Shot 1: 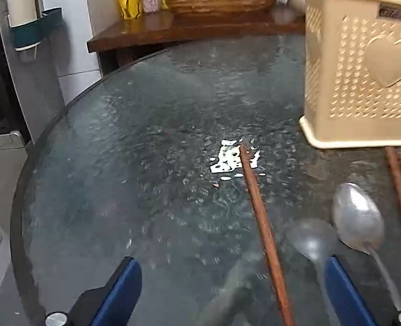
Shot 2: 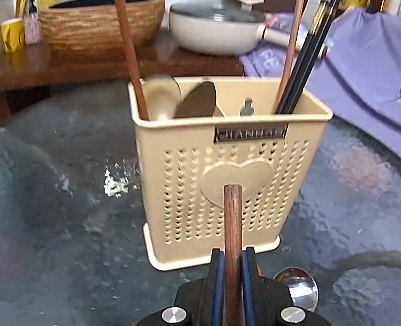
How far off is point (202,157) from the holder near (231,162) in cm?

Estimated: 2.2cm.

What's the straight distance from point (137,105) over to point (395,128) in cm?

Around 71.3cm.

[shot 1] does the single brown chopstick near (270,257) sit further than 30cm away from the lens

No.

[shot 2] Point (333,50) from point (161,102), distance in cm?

75.8cm or so.

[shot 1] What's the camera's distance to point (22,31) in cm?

Depth: 64.4cm.

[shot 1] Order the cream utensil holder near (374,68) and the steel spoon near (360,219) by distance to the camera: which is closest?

The nearer one is the steel spoon.

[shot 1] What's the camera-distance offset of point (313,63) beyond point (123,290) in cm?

Approximately 16.6cm.

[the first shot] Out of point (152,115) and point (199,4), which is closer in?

Point (152,115) is nearer the lens.

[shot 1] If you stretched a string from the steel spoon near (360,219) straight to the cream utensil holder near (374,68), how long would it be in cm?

Just about 13.8cm.

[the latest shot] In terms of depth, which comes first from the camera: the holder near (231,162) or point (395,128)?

The holder near (231,162), I think.

